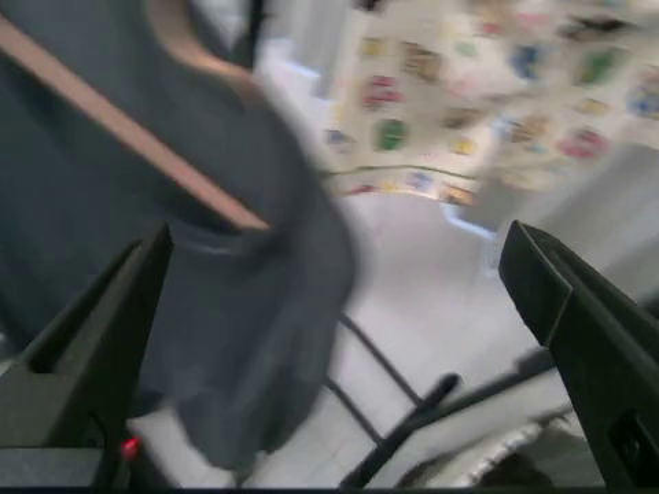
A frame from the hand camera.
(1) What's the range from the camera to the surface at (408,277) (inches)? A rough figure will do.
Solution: Close to 49 inches.
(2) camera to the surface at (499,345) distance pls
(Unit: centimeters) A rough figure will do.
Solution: Its depth is about 120 centimeters.
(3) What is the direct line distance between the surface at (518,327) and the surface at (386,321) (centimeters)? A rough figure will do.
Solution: Estimated: 39 centimeters.
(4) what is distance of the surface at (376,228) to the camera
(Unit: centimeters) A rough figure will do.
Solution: I'd say 129 centimeters.
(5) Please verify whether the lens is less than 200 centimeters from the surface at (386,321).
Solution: yes
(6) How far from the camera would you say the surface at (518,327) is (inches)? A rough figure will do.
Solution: Roughly 49 inches from the viewpoint.
